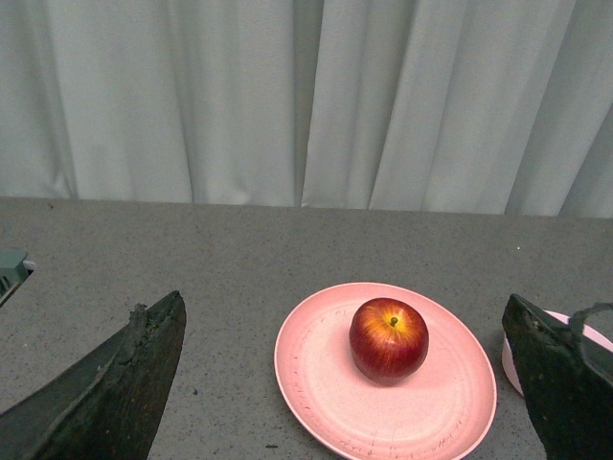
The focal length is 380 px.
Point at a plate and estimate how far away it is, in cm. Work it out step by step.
Location: (435, 416)
Edges: (276, 371), (491, 371)
Apparent size = 491 - 276 = 215 px
Physical size: about 22.1 cm
Distance from the camera = focal length * physical size / apparent size = 380 * 22.1 / 215 = 39.1 cm
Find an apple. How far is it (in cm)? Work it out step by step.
Location: (388, 331)
Edges: (388, 298), (388, 383)
Apparent size = 383 - 298 = 85 px
Physical size: about 8.3 cm
Distance from the camera = focal length * physical size / apparent size = 380 * 8.3 / 85 = 37.1 cm
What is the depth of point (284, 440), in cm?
34.6
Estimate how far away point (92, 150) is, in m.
0.64
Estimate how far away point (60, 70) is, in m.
0.57
